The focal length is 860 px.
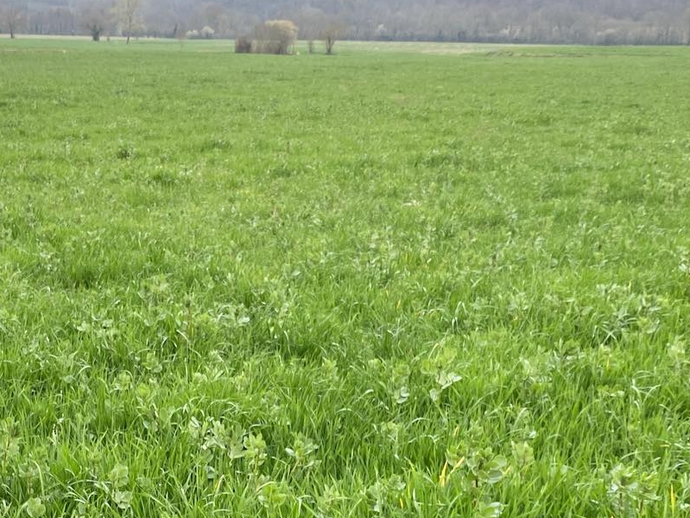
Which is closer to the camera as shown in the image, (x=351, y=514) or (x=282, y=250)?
(x=351, y=514)

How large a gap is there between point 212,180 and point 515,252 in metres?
6.53

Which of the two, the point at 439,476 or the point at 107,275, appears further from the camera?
the point at 107,275

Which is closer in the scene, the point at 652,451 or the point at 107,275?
the point at 652,451

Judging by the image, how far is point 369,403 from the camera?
5402mm

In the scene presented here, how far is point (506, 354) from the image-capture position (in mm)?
6408

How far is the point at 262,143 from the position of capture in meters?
20.5

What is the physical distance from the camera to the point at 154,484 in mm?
4064

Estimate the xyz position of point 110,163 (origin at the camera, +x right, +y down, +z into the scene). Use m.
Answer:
(-4.54, -1.87, 16.35)

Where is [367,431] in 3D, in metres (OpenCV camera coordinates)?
(0.11, 0.99, 5.05)

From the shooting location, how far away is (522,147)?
2126cm

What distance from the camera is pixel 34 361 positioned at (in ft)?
18.5

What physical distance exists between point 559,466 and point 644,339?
2.76 meters

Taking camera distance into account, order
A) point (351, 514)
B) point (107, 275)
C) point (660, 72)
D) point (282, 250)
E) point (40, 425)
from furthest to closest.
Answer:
point (660, 72) > point (282, 250) > point (107, 275) > point (40, 425) > point (351, 514)

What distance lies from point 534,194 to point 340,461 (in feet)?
35.4

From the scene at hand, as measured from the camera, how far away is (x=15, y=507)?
387cm

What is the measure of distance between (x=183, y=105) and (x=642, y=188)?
18.8 metres

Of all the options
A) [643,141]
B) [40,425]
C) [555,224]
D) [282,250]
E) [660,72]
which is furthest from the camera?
[660,72]

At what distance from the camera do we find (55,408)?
197 inches

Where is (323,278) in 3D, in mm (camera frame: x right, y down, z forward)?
(-237, 190, 8526)

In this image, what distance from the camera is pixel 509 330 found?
281 inches

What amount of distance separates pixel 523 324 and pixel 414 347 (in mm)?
1159

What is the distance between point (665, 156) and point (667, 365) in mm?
14949
